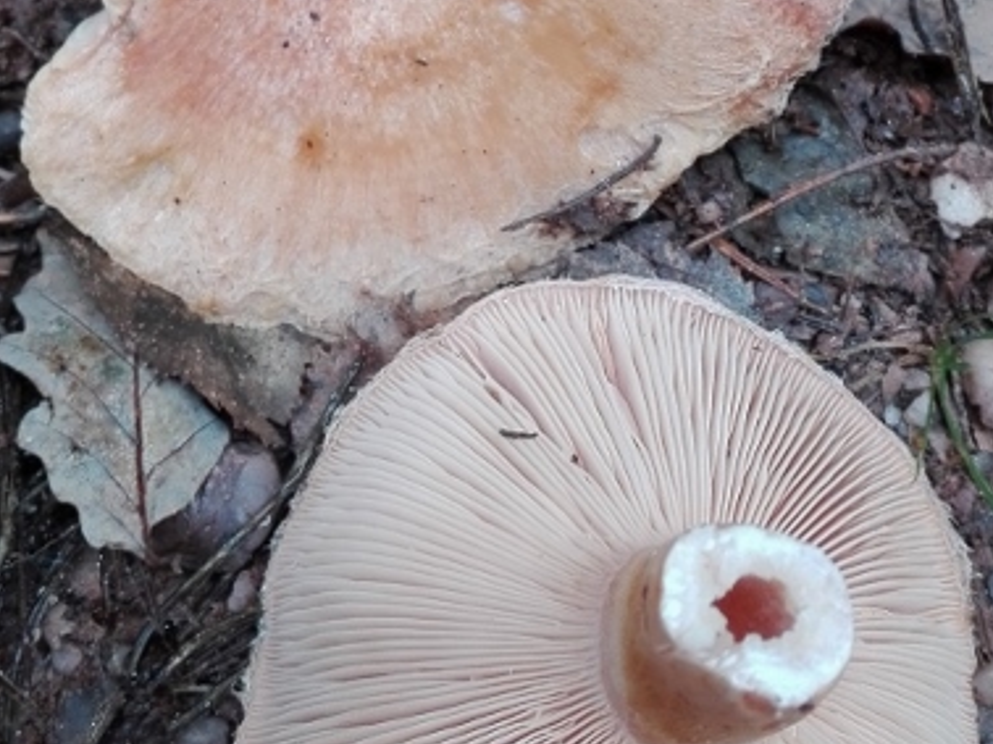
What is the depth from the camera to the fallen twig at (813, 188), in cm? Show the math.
Opposite edges: (690, 243), (948, 144)
Real size across the line of sight ≈ 5.2 cm
Apparent size = √((948 − 690)² + (243 − 144)²) = 276 px
Focal length ≈ 1500 px
Distance = focal length × real size ÷ apparent size = 1500 × 5.2 ÷ 276 = 28.3 cm
